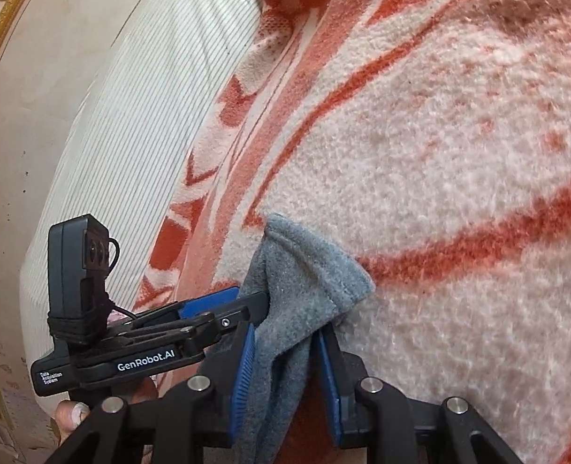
### Judge whether the white ribbed mattress @ x=132, y=143 lies more than 78 cm away from the camera.
no

### Judge whether the point at x=113, y=215 lies more than 28 cm away from the camera.
yes

### Judge whether the point at x=97, y=387 lies more than 24 cm away from the camera.
no

### Judge whether the point at x=407, y=356 lies more than 6 cm away from the camera.
yes

